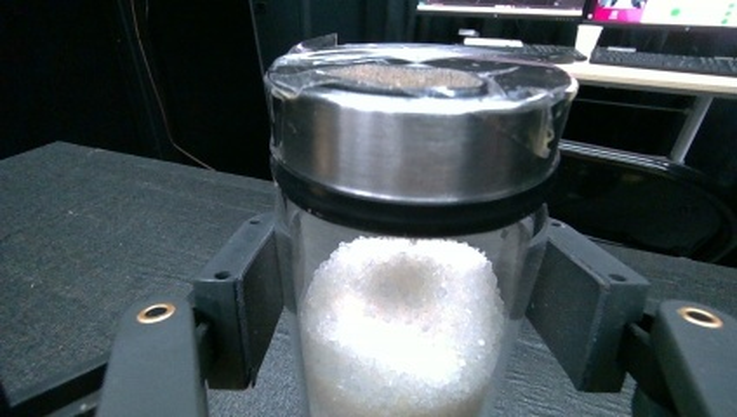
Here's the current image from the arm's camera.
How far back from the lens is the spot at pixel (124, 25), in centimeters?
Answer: 103.4 cm
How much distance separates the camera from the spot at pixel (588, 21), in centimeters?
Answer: 152.5 cm
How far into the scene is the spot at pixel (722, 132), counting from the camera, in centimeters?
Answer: 148.0 cm
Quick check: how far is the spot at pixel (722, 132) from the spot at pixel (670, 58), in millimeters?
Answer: 386 mm
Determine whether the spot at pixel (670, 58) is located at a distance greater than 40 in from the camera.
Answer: yes
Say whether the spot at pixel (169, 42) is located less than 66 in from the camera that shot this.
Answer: yes
